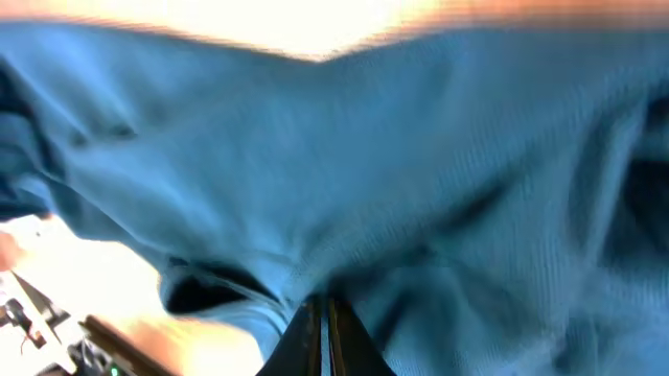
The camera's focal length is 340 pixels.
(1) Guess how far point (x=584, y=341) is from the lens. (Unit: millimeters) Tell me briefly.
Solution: 126 millimeters, roughly.
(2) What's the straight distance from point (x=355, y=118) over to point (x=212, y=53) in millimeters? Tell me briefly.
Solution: It comes to 80 millimeters.
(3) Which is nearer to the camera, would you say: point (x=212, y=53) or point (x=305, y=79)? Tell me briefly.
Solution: Pretty sure it's point (x=305, y=79).
